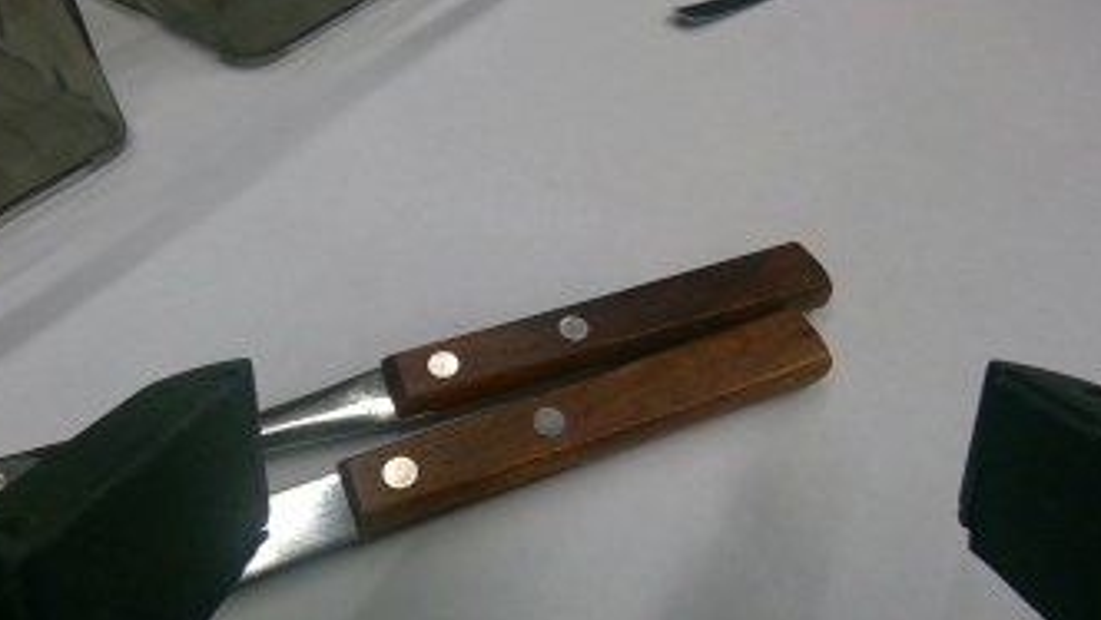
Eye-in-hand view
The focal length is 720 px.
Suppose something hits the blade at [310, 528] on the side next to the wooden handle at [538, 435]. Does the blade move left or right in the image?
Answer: Left.
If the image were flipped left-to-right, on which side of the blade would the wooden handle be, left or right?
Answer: Left.
